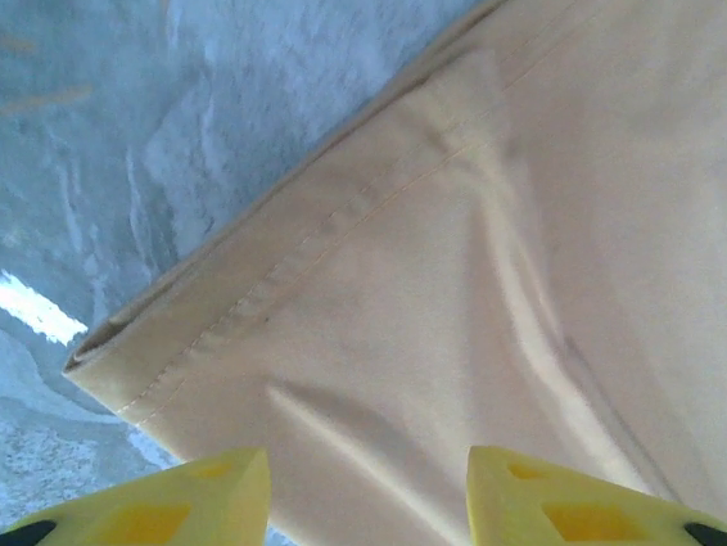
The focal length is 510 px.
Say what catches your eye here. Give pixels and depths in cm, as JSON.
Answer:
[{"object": "stitched hem", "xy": [279, 271], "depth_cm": 11.9}]

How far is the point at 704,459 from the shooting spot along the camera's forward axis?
0.590ft

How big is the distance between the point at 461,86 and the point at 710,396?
140mm

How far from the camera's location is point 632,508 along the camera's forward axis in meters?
0.067

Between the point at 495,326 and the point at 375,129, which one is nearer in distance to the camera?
the point at 375,129

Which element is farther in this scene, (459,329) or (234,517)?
(459,329)

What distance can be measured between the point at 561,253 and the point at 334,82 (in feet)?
0.252

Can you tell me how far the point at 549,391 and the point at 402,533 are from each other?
0.200 ft

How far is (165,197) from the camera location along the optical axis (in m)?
0.111

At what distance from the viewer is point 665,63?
0.434 ft

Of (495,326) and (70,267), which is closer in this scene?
(70,267)

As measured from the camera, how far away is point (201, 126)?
0.356ft

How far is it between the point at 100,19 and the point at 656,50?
0.132 metres

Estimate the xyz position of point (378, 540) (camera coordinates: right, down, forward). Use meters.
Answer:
(0.004, 0.079, 0.147)

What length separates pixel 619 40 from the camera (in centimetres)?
12.7

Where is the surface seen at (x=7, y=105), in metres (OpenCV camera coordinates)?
(-0.070, -0.033, 0.099)

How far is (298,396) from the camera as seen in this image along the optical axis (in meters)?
0.129

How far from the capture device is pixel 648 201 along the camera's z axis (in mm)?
143
